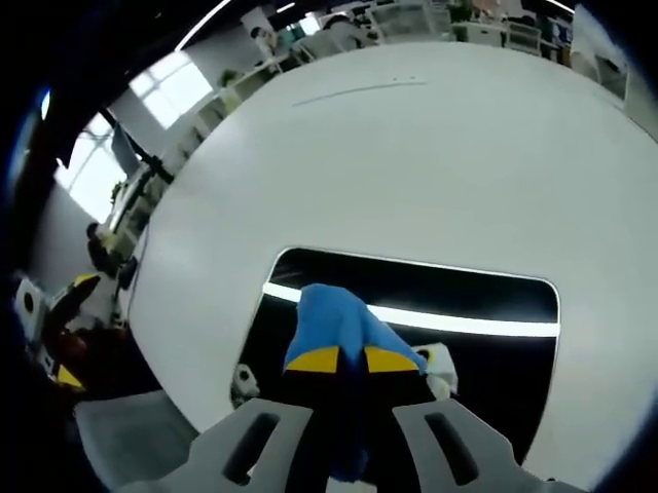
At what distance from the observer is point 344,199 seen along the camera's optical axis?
20.6cm

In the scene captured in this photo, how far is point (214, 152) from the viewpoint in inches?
18.60

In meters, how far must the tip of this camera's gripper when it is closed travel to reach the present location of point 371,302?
0.029

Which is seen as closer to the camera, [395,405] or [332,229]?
[395,405]

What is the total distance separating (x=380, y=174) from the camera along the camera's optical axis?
20.7 cm

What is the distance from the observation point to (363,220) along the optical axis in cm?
18.7

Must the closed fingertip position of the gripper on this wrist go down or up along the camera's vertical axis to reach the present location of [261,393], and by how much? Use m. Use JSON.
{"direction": "down", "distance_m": 0.057}

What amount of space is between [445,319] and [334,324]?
71 mm

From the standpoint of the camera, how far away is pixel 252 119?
486 mm

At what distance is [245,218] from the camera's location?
0.828 feet

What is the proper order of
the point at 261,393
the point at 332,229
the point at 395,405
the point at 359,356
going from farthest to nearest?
the point at 332,229, the point at 261,393, the point at 359,356, the point at 395,405

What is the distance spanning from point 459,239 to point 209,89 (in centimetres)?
590.4

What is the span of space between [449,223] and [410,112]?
197 millimetres

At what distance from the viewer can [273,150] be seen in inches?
12.52

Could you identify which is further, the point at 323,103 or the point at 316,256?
the point at 323,103

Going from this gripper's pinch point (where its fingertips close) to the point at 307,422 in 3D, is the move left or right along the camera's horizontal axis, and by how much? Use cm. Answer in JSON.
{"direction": "left", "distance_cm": 2.2}

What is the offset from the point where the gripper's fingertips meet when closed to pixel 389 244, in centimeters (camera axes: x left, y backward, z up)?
(-2.6, -3.9, 6.1)

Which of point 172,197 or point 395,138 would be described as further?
point 172,197

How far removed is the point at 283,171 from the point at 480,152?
245 mm

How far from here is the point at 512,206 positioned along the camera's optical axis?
14.0 cm

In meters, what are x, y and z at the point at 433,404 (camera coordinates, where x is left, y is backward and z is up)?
(-0.033, -0.058, -0.054)

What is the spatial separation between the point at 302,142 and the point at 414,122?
6.52 inches

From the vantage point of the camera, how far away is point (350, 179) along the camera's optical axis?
8.58 inches

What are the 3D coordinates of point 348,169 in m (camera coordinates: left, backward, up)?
(-0.008, -0.226, 0.090)

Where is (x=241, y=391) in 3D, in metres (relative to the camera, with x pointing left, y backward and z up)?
(0.085, -0.143, -0.120)

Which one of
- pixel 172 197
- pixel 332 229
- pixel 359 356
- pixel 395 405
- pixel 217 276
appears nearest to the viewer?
pixel 395 405

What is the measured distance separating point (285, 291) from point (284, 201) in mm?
111
